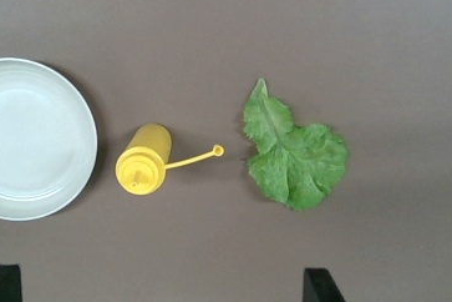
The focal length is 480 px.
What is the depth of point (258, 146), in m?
0.589
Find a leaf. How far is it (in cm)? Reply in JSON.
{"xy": [296, 167], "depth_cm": 59.0}
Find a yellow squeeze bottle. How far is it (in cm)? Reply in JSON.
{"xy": [141, 165], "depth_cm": 45.1}
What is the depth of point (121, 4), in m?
0.575
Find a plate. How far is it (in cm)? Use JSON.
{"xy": [14, 140], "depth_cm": 59.2}
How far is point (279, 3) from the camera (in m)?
0.579
